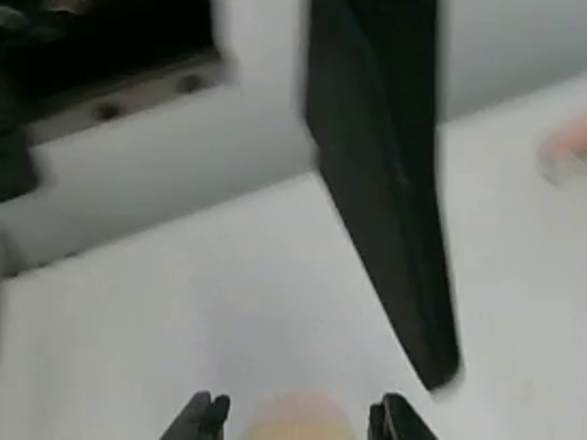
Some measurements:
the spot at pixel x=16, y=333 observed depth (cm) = 68.4
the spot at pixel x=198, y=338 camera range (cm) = 62.1
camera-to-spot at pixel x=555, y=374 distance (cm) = 50.9
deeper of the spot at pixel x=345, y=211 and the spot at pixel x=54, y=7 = spot at pixel x=345, y=211
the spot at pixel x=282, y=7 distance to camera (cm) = 77.1
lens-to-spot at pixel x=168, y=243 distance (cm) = 72.0
